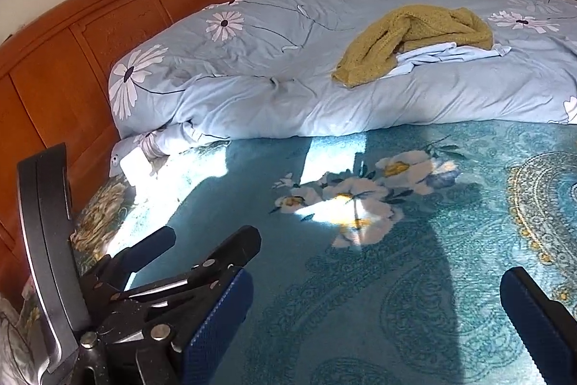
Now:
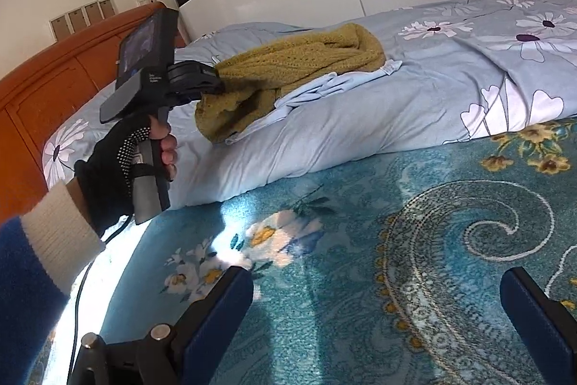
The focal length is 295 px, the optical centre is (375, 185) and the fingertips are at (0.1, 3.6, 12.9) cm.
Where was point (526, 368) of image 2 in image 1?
out of view
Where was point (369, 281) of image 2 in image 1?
[506, 212]
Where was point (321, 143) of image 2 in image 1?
[451, 101]
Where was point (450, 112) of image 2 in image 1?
[555, 99]
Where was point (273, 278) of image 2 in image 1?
[415, 203]
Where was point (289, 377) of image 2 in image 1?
[443, 283]
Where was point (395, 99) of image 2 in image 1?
[512, 78]
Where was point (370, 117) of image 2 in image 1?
[493, 89]
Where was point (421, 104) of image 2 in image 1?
[533, 87]
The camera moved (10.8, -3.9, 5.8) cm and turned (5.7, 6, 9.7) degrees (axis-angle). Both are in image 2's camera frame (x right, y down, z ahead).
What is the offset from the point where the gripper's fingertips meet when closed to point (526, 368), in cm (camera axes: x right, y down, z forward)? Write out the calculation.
Match in image 1: out of view, so can't triangulate
Depth by eye ≈ 12.9 cm
Right of the camera ≈ 8.7 cm
Down from the camera ≈ 10.6 cm
From the fingertips = (right, down, depth) - fingertips = (8.7, 10.6, 12.9) - (0.1, 3.6, 12.9) = (8.6, 7.0, 0.0) cm
Between the fingers? no
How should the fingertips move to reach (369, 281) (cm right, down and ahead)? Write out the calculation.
Match in image 1: (506, 212)
Lens distortion: too large to triangulate
Depth by eye ≈ 21.6 cm
Right of the camera ≈ -0.4 cm
Down from the camera ≈ 7.3 cm
From the fingertips = (right, down, depth) - fingertips = (-0.4, 7.3, 21.6) - (0.1, 3.6, 12.9) = (-0.5, 3.7, 8.7) cm
Between the fingers? no
